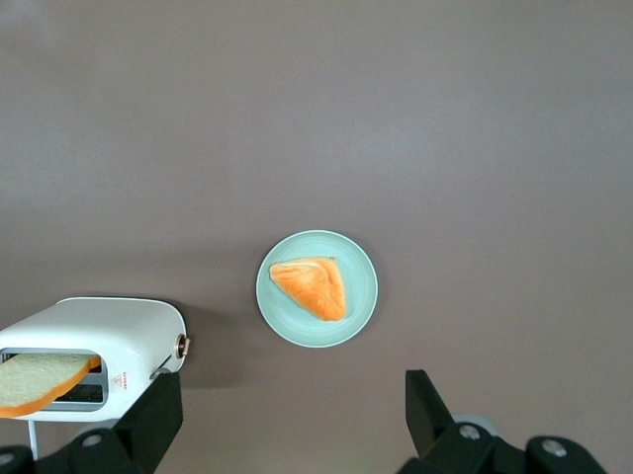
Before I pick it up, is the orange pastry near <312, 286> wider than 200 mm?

No

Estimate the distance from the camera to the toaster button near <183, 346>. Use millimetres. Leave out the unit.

620

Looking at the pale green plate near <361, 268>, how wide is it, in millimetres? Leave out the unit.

202

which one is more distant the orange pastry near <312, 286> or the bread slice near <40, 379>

orange pastry

